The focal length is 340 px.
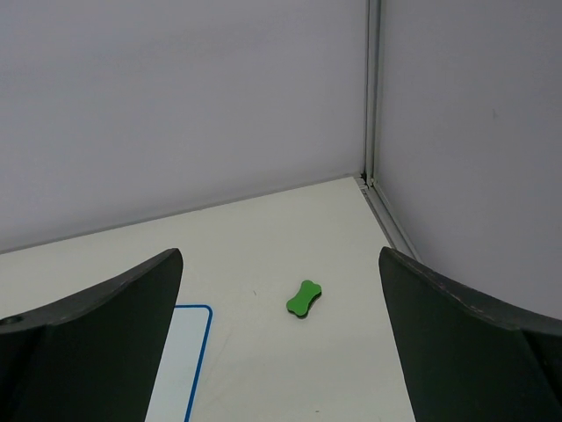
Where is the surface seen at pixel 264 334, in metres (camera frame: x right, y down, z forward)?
(-0.031, 0.211, 0.608)

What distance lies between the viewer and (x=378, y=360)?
0.547 meters

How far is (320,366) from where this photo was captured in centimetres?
55.3

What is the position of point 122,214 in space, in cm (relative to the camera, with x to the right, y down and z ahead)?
(-41.7, -0.4, 89.1)

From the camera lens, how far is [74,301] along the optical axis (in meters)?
0.088

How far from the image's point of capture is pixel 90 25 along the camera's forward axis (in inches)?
24.04

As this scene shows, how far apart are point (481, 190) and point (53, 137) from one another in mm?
828

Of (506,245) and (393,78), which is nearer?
(506,245)

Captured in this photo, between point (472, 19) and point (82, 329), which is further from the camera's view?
point (472, 19)

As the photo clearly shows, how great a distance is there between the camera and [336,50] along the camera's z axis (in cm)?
70.7

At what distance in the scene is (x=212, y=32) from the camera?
0.650 m

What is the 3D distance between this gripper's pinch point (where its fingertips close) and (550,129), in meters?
0.365

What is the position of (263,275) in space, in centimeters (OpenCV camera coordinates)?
(-3.7, 12.3, 70.5)

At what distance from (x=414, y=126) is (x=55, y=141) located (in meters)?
0.746

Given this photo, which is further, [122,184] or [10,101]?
[122,184]

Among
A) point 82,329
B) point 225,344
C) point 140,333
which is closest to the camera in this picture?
point 82,329

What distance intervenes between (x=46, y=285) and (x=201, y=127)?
0.506m

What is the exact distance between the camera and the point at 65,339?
0.071 metres

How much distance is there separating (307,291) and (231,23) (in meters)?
0.528

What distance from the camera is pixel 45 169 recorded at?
0.777 m

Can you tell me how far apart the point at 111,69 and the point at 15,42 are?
15.7 centimetres

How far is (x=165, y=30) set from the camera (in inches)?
25.03

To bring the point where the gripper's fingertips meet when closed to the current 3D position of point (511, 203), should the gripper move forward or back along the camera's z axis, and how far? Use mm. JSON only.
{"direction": "forward", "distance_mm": 279}

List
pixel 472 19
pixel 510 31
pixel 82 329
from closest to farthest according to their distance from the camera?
pixel 82 329
pixel 510 31
pixel 472 19

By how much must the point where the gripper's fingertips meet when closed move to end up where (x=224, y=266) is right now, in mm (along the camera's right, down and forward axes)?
(-122, 92, 587)

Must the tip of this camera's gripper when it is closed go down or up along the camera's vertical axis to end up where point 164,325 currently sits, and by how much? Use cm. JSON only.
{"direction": "down", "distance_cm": 2.4}

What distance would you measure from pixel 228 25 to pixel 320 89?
23.2cm
